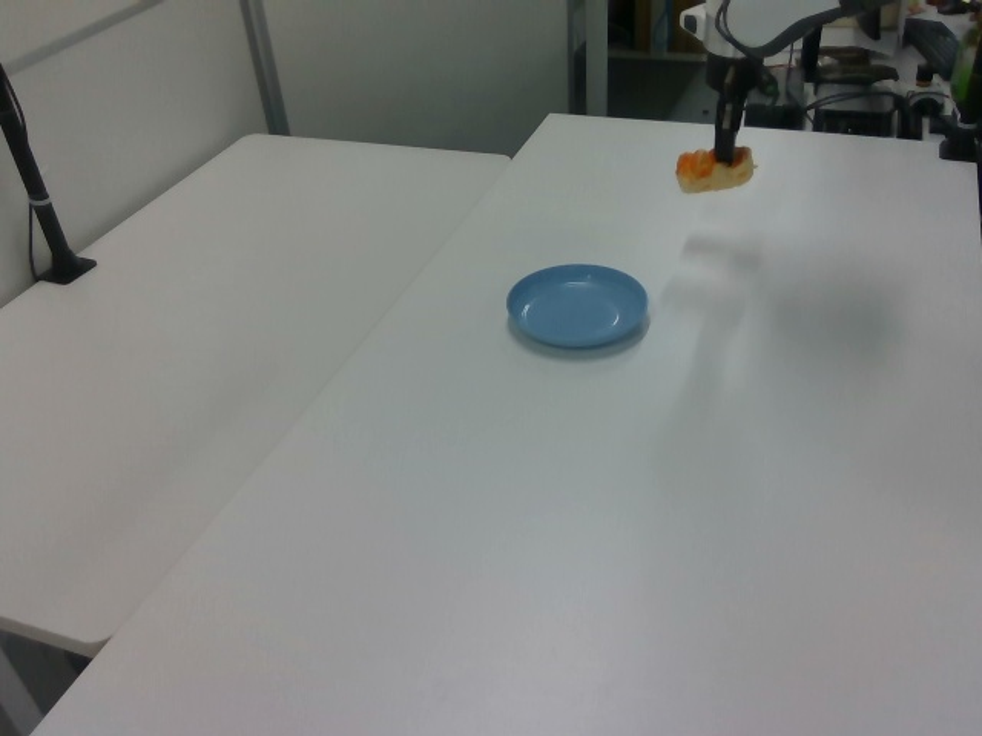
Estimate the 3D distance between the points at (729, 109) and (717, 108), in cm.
2.8
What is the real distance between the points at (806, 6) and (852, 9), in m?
0.05
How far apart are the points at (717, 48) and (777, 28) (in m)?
0.17
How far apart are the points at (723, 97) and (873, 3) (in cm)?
29.8
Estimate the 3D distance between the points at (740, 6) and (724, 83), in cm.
19.4
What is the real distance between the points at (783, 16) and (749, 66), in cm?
19.2
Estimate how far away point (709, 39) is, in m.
1.23
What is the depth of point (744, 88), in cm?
126.2
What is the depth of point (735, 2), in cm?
107.6
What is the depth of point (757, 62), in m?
1.24
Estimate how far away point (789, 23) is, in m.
1.05
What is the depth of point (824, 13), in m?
1.02
